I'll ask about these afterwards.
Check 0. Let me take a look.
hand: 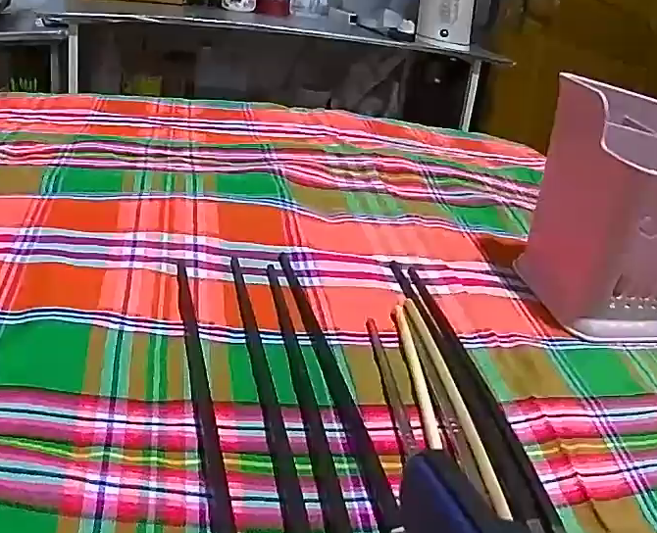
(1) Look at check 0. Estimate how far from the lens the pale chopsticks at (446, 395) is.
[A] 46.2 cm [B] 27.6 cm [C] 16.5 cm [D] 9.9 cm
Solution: B
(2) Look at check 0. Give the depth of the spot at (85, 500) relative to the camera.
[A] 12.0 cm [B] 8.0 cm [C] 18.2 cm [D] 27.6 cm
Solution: C
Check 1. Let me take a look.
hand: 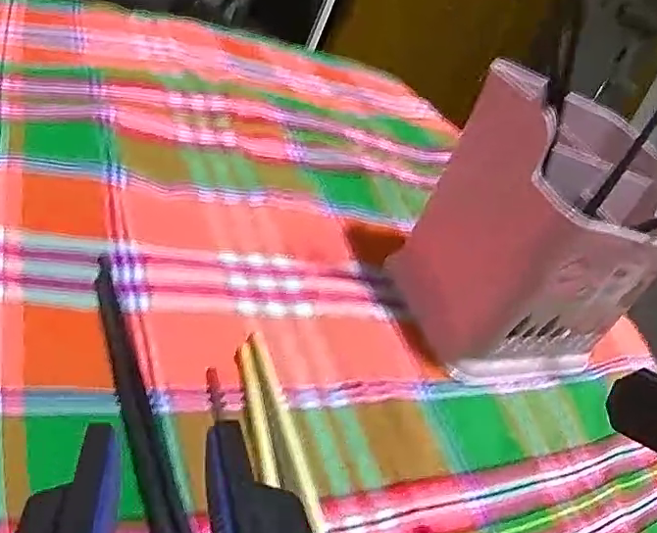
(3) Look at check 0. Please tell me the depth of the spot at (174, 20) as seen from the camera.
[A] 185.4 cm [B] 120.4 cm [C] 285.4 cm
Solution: B
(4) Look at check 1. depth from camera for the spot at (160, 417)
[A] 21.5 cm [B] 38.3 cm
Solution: A
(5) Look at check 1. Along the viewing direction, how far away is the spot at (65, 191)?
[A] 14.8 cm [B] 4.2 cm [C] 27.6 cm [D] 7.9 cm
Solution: C
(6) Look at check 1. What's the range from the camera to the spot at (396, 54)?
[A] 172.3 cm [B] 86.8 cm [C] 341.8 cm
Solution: A
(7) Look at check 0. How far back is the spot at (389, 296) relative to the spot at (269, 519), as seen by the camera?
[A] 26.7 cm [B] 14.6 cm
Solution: B
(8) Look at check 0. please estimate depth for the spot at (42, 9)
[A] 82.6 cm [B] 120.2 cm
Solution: B
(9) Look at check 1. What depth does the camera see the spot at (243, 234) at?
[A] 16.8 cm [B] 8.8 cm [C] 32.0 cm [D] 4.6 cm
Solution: C
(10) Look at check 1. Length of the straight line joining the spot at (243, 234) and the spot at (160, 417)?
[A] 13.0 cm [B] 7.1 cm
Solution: A
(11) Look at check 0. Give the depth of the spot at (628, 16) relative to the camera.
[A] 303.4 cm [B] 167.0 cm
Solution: B
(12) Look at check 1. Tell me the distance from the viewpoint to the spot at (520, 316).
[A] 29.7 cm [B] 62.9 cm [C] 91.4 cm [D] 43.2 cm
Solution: A
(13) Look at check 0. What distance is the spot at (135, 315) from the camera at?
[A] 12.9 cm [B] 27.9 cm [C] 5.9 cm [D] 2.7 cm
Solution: B
